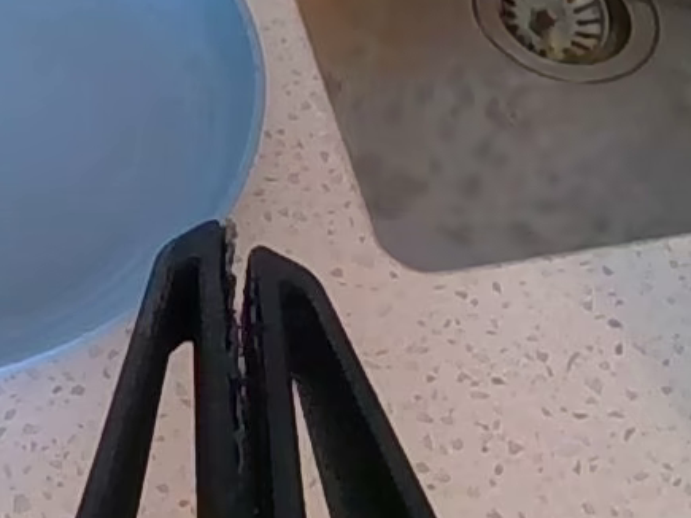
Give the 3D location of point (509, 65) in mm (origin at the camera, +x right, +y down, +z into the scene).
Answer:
(94, -116, 662)

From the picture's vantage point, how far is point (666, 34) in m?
0.696

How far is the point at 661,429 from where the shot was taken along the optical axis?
30.5cm

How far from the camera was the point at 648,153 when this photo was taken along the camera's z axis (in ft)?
2.109

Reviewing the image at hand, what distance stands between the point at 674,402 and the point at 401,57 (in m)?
0.381

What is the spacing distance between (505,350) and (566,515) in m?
0.048

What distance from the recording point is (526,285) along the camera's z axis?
0.319 metres

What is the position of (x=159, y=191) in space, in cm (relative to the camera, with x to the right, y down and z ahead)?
(-5.5, -2.0, 30.0)

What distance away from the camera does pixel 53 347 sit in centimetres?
25.2

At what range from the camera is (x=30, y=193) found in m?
0.296

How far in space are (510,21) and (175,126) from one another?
16.22 inches

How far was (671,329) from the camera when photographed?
1.058 ft

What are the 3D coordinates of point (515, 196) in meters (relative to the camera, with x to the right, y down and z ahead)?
(0.091, -0.035, 0.615)

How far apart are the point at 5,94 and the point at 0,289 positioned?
7.0 cm

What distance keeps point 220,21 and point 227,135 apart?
1.64 inches

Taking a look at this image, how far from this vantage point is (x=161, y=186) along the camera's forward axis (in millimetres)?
301

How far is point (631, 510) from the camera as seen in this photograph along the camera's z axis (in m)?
0.291

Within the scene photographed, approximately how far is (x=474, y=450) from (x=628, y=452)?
0.139 ft
